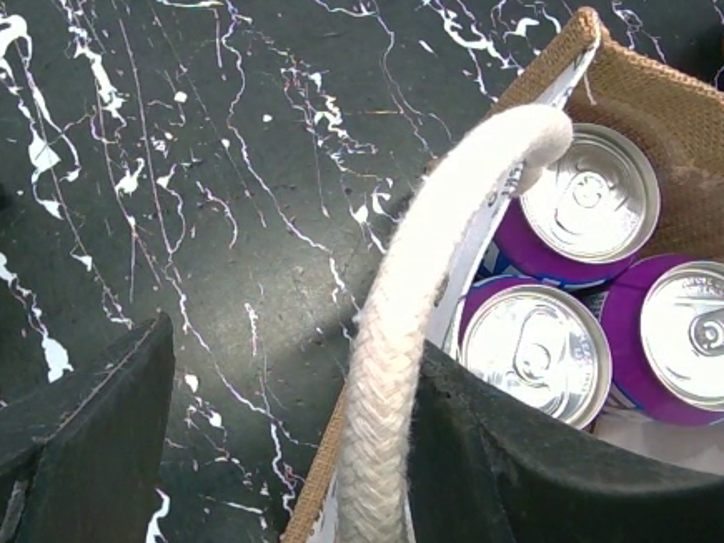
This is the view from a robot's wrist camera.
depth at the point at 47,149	32.6 centimeters
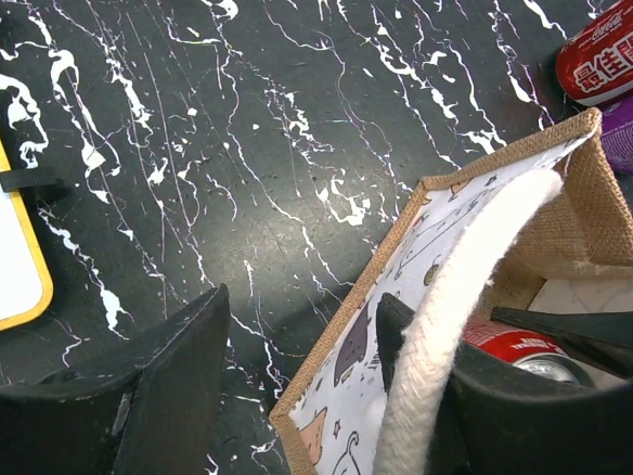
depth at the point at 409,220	31.9 centimeters
